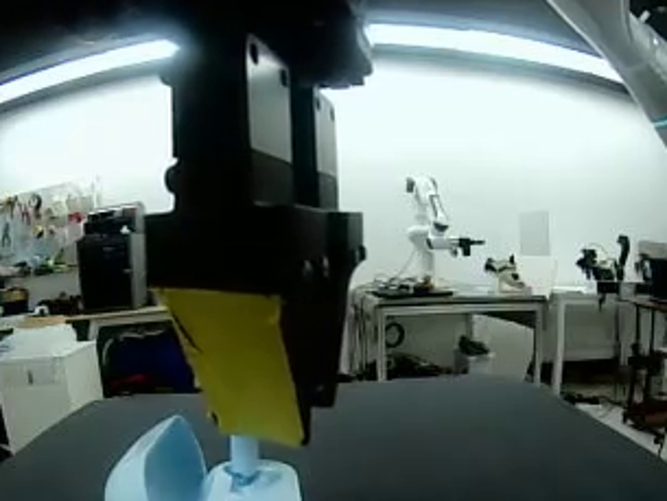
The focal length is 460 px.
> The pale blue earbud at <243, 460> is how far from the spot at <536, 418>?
Looks like 49.6 centimeters.
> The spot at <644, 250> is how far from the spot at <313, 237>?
Looks like 394.8 centimeters.
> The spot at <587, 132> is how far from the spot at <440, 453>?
Looks like 371.9 centimeters.
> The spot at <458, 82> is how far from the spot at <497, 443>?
Looks like 327.8 centimeters.
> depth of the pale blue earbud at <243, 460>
Maybe 9.8 centimeters.
